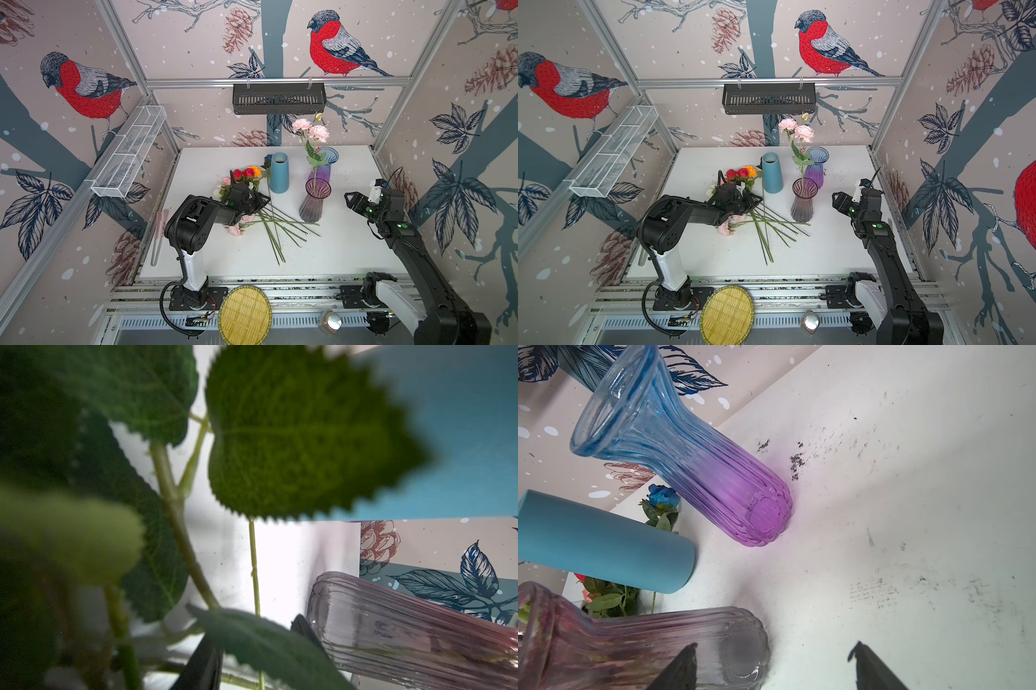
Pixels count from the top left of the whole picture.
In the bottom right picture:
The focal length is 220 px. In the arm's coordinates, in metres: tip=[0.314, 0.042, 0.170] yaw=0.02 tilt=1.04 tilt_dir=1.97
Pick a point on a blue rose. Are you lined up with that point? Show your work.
Blue rose: at (662, 495)
Where the gripper would land, going straight down: (858, 648)
Gap right in the image ≈ -0.337 m
Gap up in the image ≈ 0.268 m
Image right, in the arm's axes = (cos(yaw), sin(yaw)) = (cos(0.02), sin(0.02)) = (1.000, 0.020)
Image up, in the arm's axes = (-sin(yaw), cos(yaw)) = (-0.020, 1.000)
Move = gap right · image right + gap up · image up = -0.337 · (1.000, 0.020) + 0.268 · (-0.020, 1.000) = (-0.342, 0.261) m
Target = tip + move = (0.314, 0.042) + (-0.342, 0.261) = (-0.028, 0.303) m
Distance to move = √((-0.342)² + 0.261²) = 0.430 m
Lined up (within 0.02 m)? 0.430 ≥ 0.02, so no
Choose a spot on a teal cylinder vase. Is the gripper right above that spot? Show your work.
Teal cylinder vase: at (597, 540)
Where the gripper would land, going straight down: (858, 648)
Gap right in the image ≈ -0.260 m
Gap up in the image ≈ 0.115 m
Image right, in the arm's axes = (cos(yaw), sin(yaw)) = (cos(0.02), sin(0.02)) = (1.000, 0.020)
Image up, in the arm's axes = (-sin(yaw), cos(yaw)) = (-0.020, 1.000)
Move = gap right · image right + gap up · image up = -0.260 · (1.000, 0.020) + 0.115 · (-0.020, 1.000) = (-0.262, 0.110) m
Target = tip + move = (0.314, 0.042) + (-0.262, 0.110) = (0.052, 0.152) m
Distance to move = √((-0.262)² + 0.110²) = 0.284 m
Lined up (within 0.02 m)? 0.284 ≥ 0.02, so no
